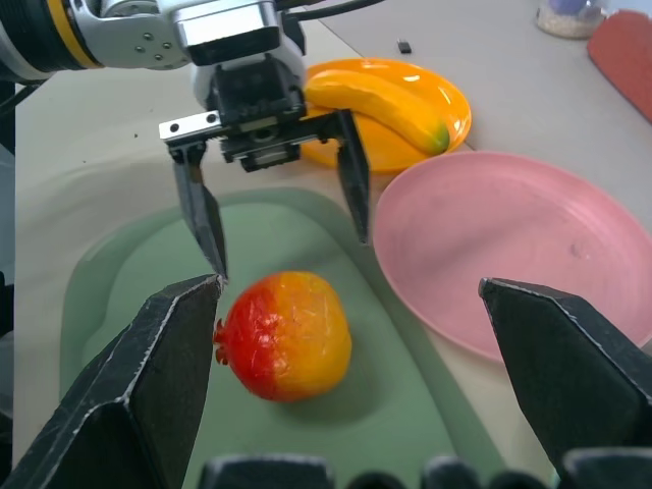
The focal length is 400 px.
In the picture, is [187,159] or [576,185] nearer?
[187,159]

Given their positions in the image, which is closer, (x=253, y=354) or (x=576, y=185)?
(x=253, y=354)

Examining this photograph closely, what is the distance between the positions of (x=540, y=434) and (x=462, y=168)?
11.34 inches

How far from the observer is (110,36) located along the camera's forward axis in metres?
0.23

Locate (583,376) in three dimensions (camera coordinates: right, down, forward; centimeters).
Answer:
(4.4, 2.2, 6.6)

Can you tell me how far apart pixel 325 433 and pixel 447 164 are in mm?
231

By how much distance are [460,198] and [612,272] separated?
0.12 m

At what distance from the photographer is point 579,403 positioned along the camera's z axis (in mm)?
68

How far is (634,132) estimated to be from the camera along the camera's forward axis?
1.321ft

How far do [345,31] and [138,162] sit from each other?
1.140ft

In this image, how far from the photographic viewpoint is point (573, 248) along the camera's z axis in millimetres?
300

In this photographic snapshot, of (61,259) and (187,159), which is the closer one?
(187,159)

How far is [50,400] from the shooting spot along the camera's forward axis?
22.3cm

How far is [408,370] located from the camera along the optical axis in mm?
239

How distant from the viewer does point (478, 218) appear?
31.8 cm

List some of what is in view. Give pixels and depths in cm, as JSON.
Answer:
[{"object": "yellow plate", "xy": [449, 112], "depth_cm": 39.2}]

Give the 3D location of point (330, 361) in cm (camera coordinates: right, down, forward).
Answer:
(0.5, 5.6, 19.1)

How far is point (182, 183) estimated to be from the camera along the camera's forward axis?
21.1 centimetres
